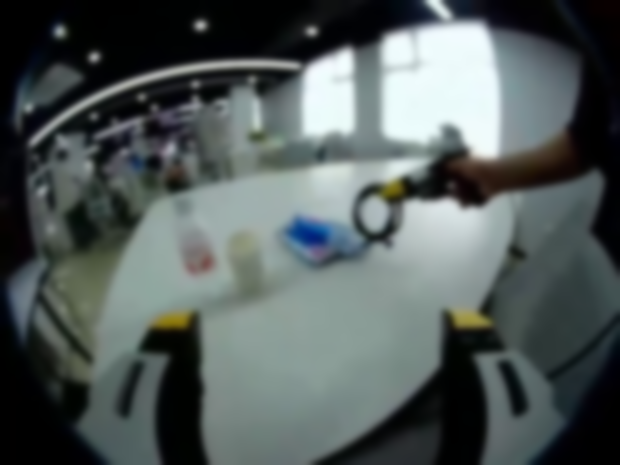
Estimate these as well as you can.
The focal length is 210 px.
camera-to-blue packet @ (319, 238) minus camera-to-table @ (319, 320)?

~6.3 inches

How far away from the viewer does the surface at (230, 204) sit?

~27.4 inches

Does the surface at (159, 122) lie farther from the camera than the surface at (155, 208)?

Yes

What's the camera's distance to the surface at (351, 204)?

~26.8 inches

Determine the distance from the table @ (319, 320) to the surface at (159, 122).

~131.8 inches

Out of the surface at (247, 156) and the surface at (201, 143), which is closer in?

The surface at (201, 143)

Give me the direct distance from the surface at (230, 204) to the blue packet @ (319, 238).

~16.8 inches

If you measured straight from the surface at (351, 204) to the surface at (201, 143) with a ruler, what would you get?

~93.5 inches

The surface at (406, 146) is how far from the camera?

~99.4 inches

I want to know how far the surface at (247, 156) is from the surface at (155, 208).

~99.9 inches

